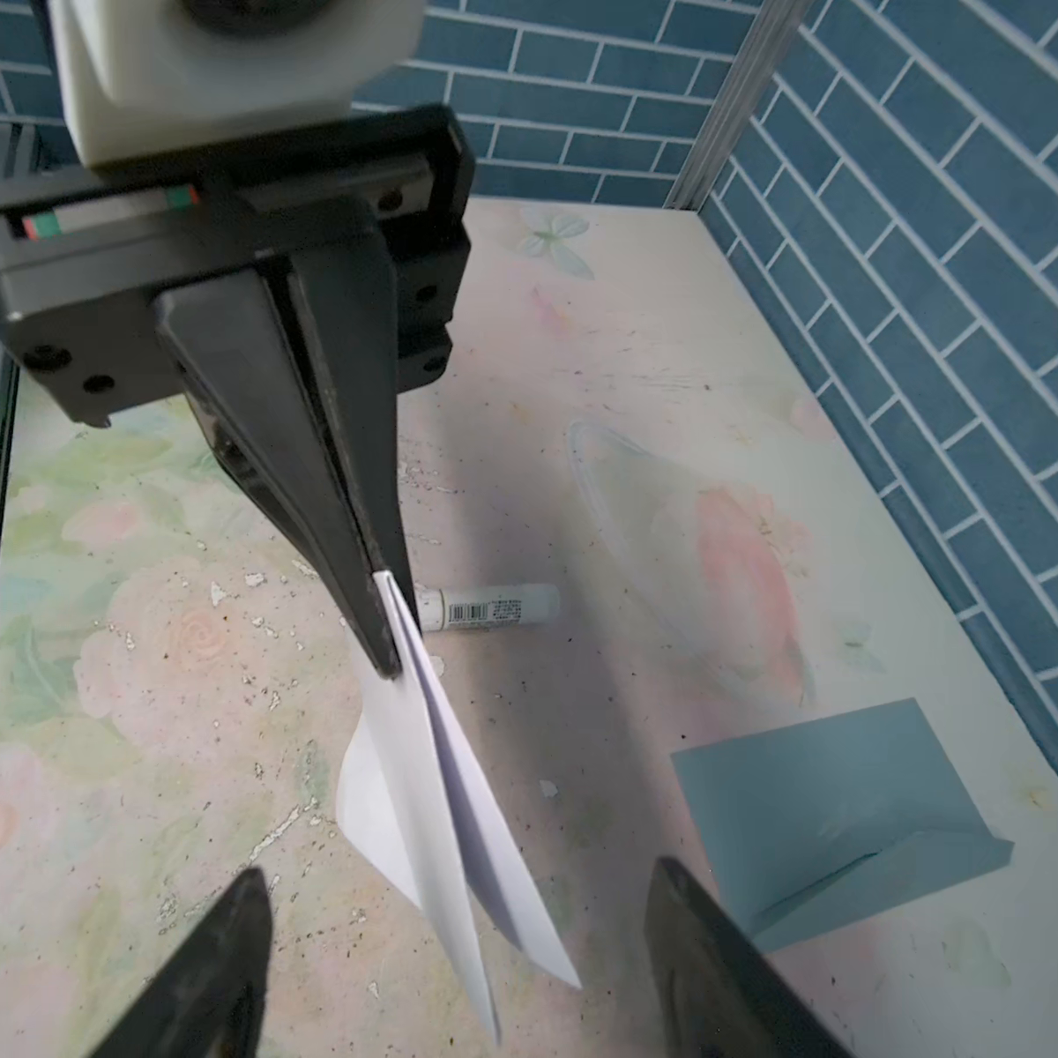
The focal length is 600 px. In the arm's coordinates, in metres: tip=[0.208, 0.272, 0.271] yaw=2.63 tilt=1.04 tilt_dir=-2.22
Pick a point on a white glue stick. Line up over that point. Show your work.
White glue stick: at (503, 604)
Going straight down, the gripper lands at: (328, 935)
Gap right in the image ≈ 0.095 m
Gap up in the image ≈ 0.175 m
Image right, in the arm's axes = (cos(yaw), sin(yaw)) = (cos(2.63), sin(2.63)) = (-0.872, 0.490)
Image up, in the arm's axes = (-sin(yaw), cos(yaw)) = (-0.490, -0.872)
Move = gap right × image right + gap up × image up = 0.095 × (-0.872, 0.490) + 0.175 × (-0.490, -0.872) = (-0.169, -0.106) m
Target = tip + move = (0.208, 0.272) + (-0.169, -0.106) = (0.039, 0.166) m
Distance to move = √((-0.169)² + (-0.106)²) = 0.199 m
Lined up already (within 0.02 m)? 0.199 ≥ 0.02, so no
